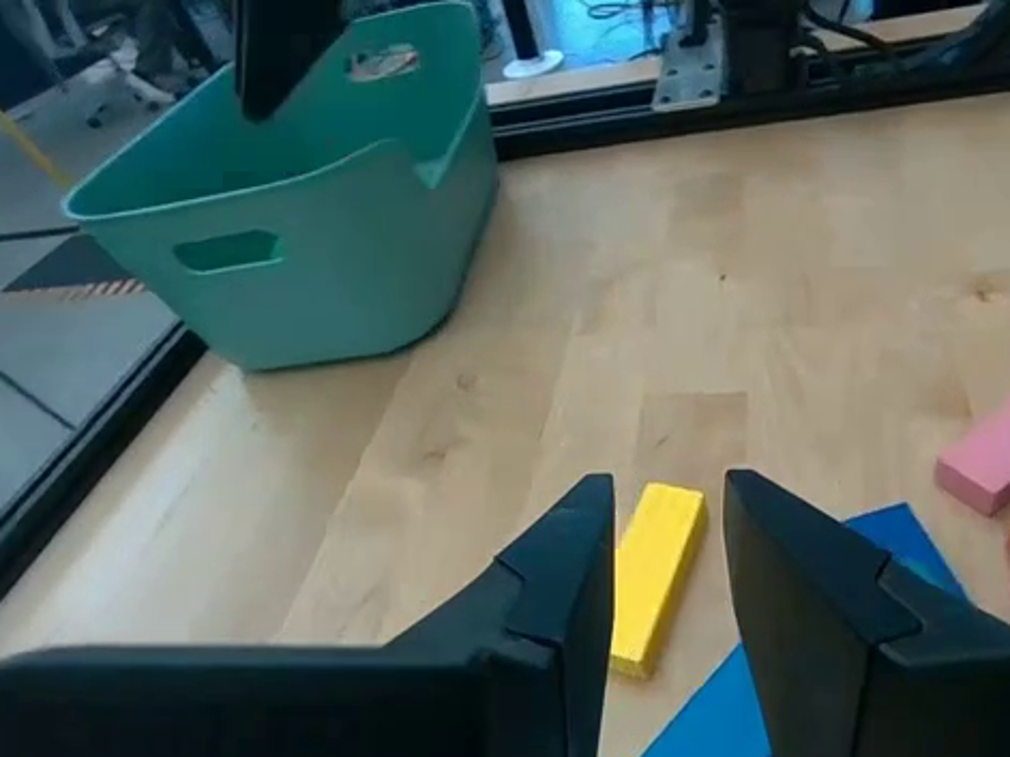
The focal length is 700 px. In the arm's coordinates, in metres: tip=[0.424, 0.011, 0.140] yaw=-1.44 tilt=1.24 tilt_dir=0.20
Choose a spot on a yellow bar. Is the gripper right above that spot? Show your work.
Yellow bar: pixel (659, 567)
Where the gripper would land: below the image
Error right in the image: about -0.016 m
Error up in the image: about 0.082 m
Image right, in the arm's axes = (cos(yaw), sin(yaw)) = (cos(-1.44), sin(-1.44)) = (0.130, -0.991)
Image up, in the arm's axes = (-sin(yaw), cos(yaw)) = (0.991, 0.130)
Move = error right * image right + error up * image up = -0.016 * (0.130, -0.991) + 0.082 * (0.991, 0.130) = (0.079, 0.027) m
New position = tip + move = (0.424, 0.011) + (0.079, 0.027) = (0.503, 0.038) m
Length of the move = sqrt(0.079^2 + 0.027^2) = 0.083 m
Lined up (within 0.02 m)? 0.083 >= 0.02, so no
